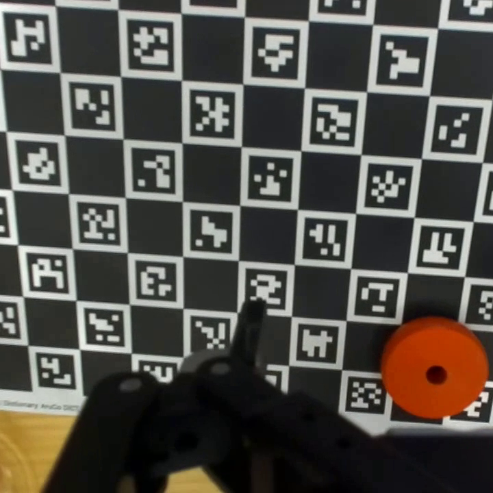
the orange disc - width - 3.8 centimetres.
the checkered board depth (from camera) - 16.5 centimetres.
